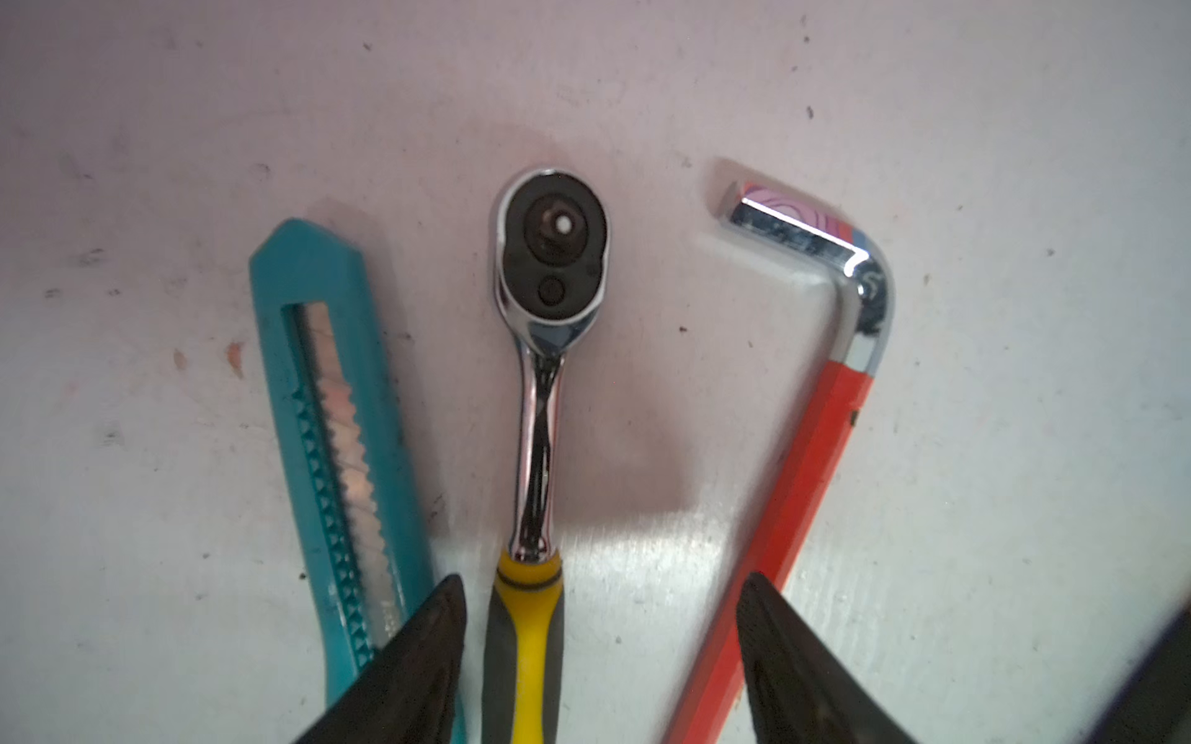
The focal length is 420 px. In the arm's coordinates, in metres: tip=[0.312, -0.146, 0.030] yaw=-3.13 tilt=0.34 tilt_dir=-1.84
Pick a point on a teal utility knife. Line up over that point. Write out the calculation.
Teal utility knife: pixel (345, 458)
Where the gripper would land: (587, 548)
Offset right in the picture ~ -0.059 m
Offset up in the picture ~ 0.029 m
Picture right, in the arm's axes = (cos(yaw), sin(yaw)) = (cos(-3.13), sin(-3.13)) = (-1.000, -0.012)
Picture up, in the arm's axes = (-sin(yaw), cos(yaw)) = (0.012, -1.000)
Move = offset right * picture right + offset up * picture up = -0.059 * (-1.000, -0.012) + 0.029 * (0.012, -1.000) = (0.059, -0.028) m
Target = tip + move = (0.312, -0.146) + (0.059, -0.028) = (0.371, -0.174) m
Length of the move = sqrt(0.059**2 + (-0.028)**2) = 0.065 m
Lined up before moving (within 0.02 m)? 0.065 >= 0.02, so no
